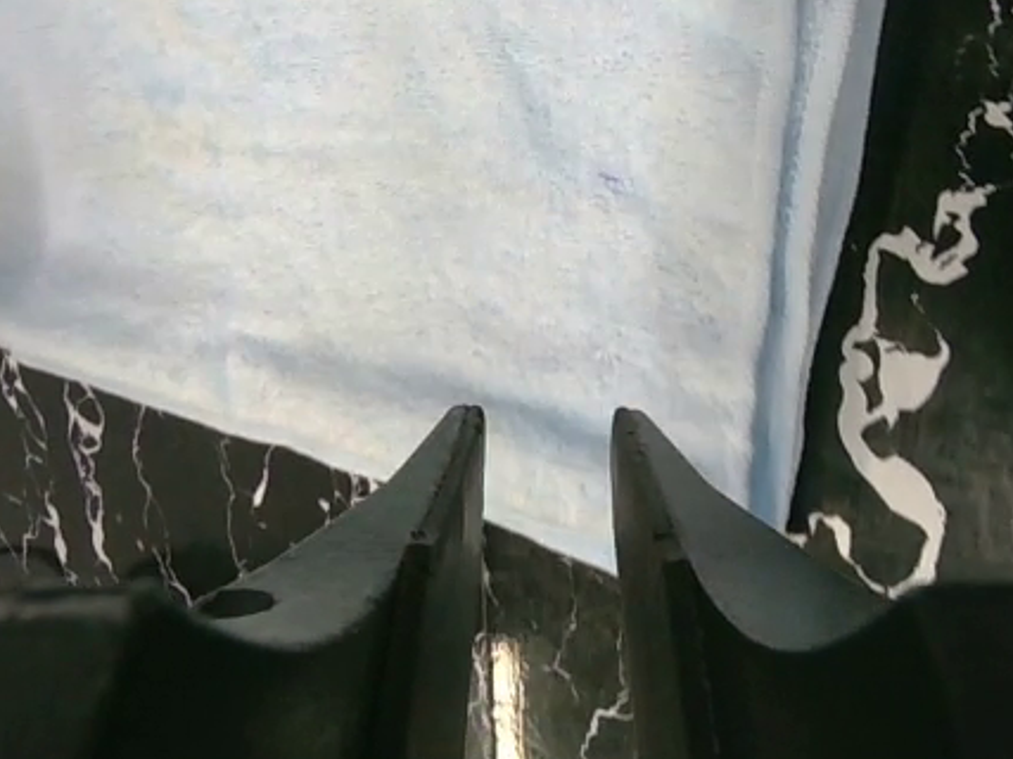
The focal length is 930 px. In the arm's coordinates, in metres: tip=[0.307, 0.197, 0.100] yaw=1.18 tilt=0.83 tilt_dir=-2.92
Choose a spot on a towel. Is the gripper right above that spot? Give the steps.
Towel: at (354, 129)
Spot straight below the gripper: (719, 335)
Error right in the picture ≈ -0.108 m
Error up in the picture ≈ 0.044 m
Picture right, in the arm's axes = (cos(yaw), sin(yaw)) = (cos(1.18), sin(1.18)) = (0.381, 0.925)
Picture up, in the arm's axes = (-sin(yaw), cos(yaw)) = (-0.925, 0.381)
Move = error right · picture right + error up · picture up = -0.108 · (0.381, 0.925) + 0.044 · (-0.925, 0.381) = (-0.082, -0.083) m
New position = tip + move = (0.307, 0.197) + (-0.082, -0.083) = (0.225, 0.114) m
Length of the move = √((-0.082)² + (-0.083)²) = 0.117 m
Lined up (within 0.02 m)? 0.117 ≥ 0.02, so no
